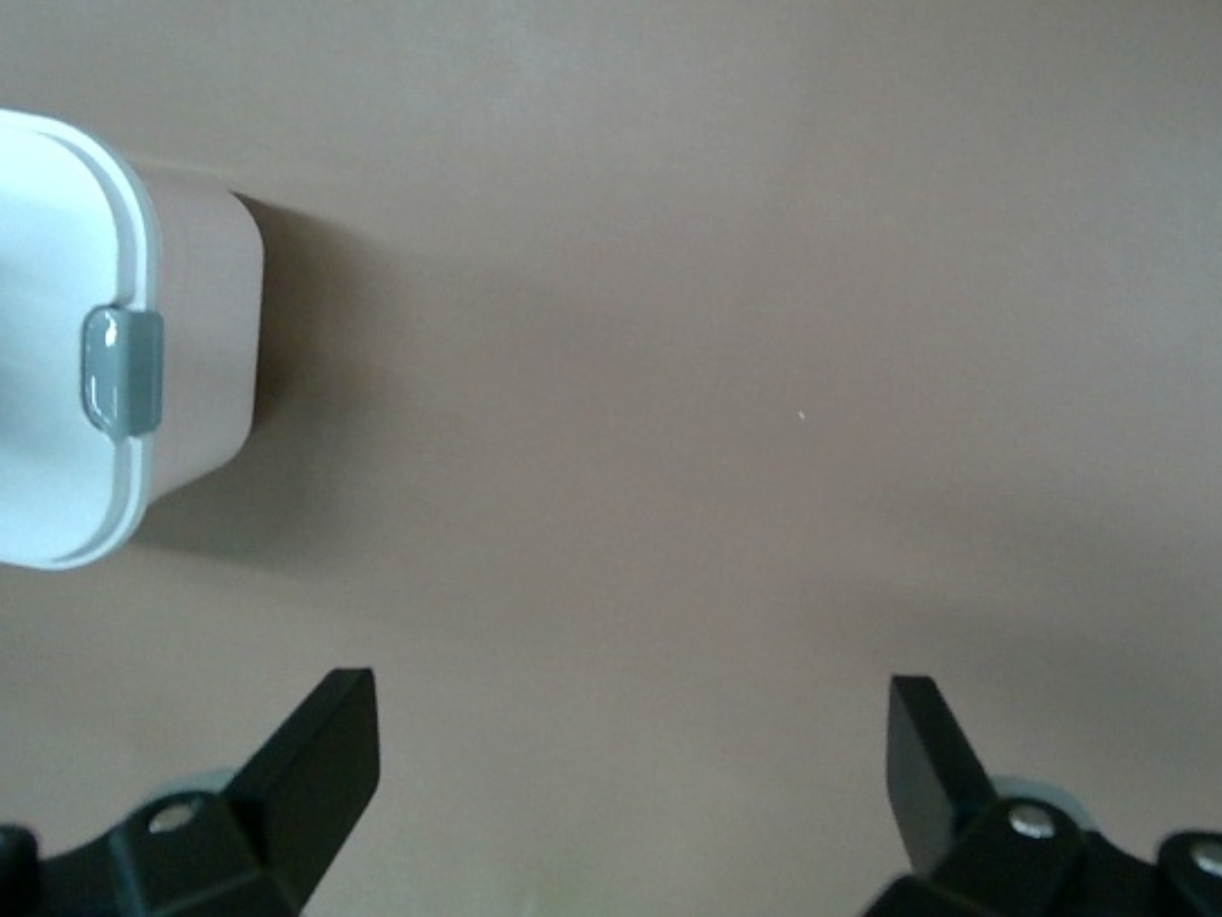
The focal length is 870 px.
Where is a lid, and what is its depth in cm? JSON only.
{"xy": [68, 237], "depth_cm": 39.8}
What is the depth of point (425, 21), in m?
0.541
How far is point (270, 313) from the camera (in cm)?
58.8
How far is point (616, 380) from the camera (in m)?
0.566
